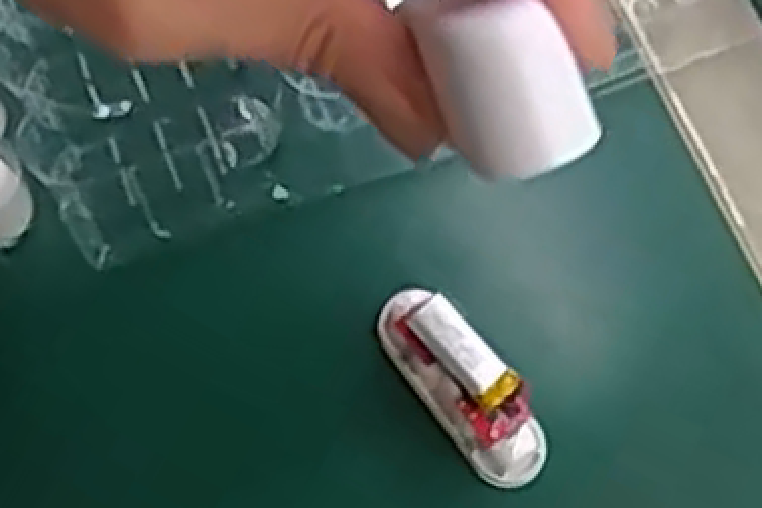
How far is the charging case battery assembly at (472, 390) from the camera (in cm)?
34.8
